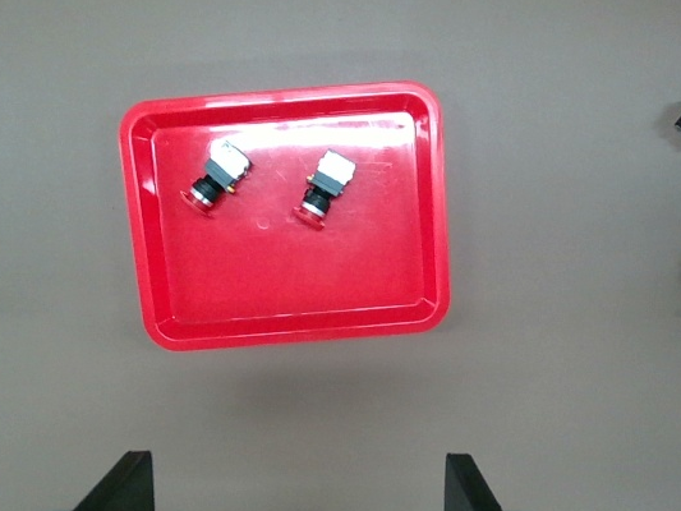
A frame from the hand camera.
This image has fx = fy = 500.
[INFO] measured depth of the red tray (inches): 21.7
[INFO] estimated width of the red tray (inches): 12.9
